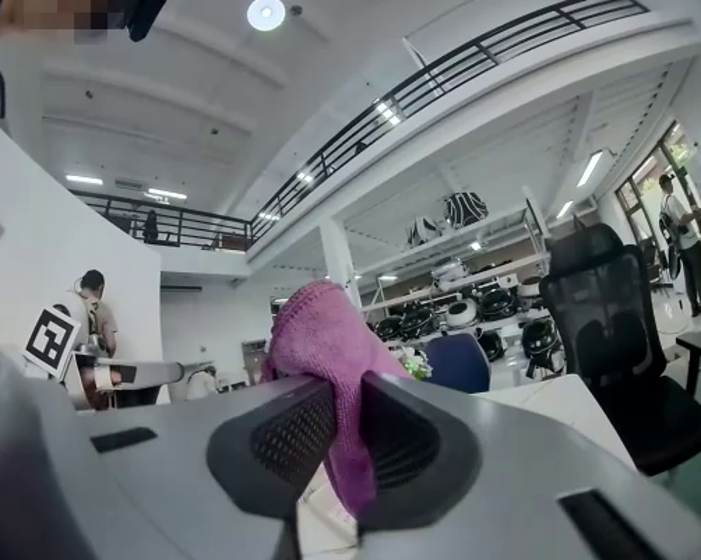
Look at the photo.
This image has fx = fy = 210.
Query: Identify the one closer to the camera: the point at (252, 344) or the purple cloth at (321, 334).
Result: The purple cloth at (321, 334)
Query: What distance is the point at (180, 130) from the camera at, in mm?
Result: 3788 millimetres
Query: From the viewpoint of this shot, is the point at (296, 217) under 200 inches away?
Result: Yes
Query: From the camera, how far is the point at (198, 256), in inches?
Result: 138.2 inches
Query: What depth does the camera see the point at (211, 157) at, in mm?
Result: 4922 millimetres
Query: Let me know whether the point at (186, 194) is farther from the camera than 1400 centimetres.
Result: No
